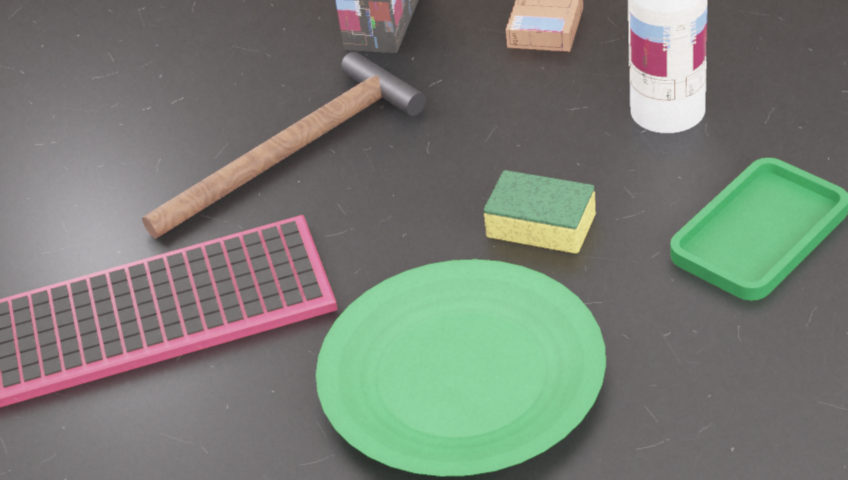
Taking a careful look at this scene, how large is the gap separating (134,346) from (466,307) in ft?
1.005

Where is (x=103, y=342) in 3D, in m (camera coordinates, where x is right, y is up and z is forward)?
(-0.295, -0.094, 1.484)

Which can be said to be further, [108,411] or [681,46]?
[681,46]

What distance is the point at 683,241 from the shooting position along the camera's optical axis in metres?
1.512

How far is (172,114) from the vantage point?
1.751 metres

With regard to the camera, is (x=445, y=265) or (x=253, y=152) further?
(x=253, y=152)

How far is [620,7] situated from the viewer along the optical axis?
1808mm

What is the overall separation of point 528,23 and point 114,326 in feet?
1.884

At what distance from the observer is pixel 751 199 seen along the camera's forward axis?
155.3 centimetres

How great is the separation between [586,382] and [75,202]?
0.591m

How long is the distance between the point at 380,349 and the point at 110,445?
253mm

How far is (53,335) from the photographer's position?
149.7 centimetres

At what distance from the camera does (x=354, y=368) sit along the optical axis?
1.436 m

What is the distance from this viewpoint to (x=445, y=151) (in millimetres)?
1658

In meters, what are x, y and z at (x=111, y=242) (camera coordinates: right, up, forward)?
(-0.312, -0.002, 1.609)

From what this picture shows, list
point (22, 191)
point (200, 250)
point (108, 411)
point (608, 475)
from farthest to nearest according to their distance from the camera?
1. point (22, 191)
2. point (200, 250)
3. point (108, 411)
4. point (608, 475)

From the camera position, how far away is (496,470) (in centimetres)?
134.9
